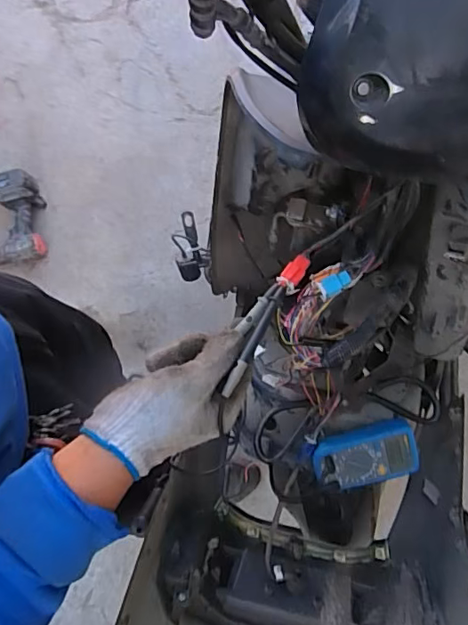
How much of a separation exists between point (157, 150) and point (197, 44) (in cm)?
34.9

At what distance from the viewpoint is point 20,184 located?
1378 mm

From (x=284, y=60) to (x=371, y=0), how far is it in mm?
89

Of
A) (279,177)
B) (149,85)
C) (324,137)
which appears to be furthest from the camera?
(149,85)

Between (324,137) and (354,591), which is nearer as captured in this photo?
(324,137)

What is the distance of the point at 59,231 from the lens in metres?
1.403

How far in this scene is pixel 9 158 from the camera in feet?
4.830

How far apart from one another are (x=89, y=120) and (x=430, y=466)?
1274 mm

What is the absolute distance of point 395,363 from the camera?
673 mm

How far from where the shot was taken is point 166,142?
143.4 cm

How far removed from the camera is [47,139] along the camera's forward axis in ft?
4.844

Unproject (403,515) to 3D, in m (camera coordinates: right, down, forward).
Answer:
(0.275, 0.316, 0.775)

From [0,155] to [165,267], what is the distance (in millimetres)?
575

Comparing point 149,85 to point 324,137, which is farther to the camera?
point 149,85

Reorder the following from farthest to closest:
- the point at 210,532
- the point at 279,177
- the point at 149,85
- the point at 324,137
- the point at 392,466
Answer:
1. the point at 149,85
2. the point at 210,532
3. the point at 392,466
4. the point at 279,177
5. the point at 324,137

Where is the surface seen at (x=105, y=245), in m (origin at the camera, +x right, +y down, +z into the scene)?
(-0.324, -0.188, 1.383)

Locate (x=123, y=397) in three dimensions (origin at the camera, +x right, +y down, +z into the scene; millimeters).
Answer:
(-81, 63, 411)

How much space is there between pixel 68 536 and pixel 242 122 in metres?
0.382

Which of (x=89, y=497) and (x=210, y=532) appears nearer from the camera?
(x=89, y=497)

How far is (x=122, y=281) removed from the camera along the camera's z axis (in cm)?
136.3

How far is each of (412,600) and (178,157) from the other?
3.911 feet

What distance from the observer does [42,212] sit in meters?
1.419

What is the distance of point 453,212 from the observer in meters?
0.462
